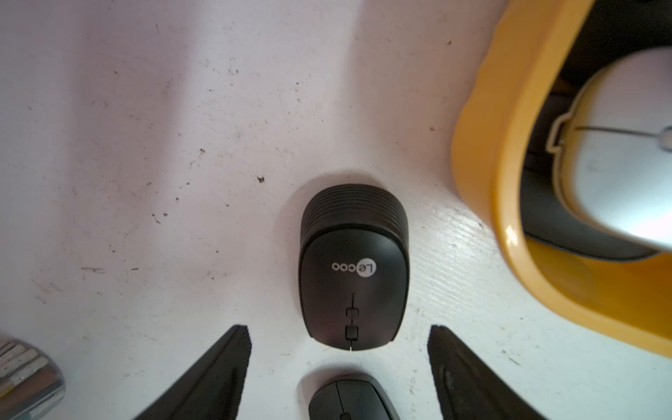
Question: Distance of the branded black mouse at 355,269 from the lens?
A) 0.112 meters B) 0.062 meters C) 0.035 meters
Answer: A

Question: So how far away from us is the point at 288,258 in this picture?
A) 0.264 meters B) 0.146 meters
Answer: B

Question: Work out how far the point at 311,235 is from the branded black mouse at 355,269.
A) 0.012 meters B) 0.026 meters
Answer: B

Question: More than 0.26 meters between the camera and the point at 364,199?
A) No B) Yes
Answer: A

